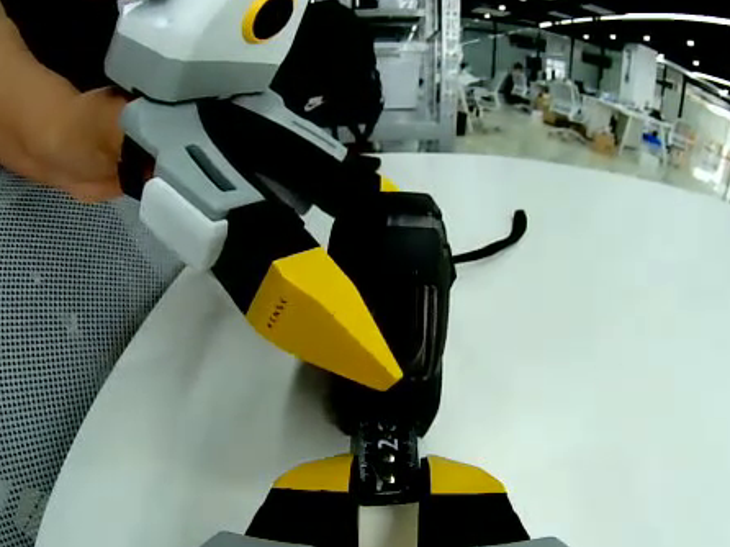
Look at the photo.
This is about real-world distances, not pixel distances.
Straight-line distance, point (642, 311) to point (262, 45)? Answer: About 28.0 cm.
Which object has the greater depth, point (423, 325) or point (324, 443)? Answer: Point (324, 443).
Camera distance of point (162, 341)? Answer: About 19.3 cm.
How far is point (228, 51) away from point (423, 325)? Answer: About 12.7 cm.
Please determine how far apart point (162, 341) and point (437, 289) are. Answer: About 17.7 cm.
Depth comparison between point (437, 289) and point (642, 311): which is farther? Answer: Point (642, 311).
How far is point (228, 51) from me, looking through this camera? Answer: About 10.7 cm.
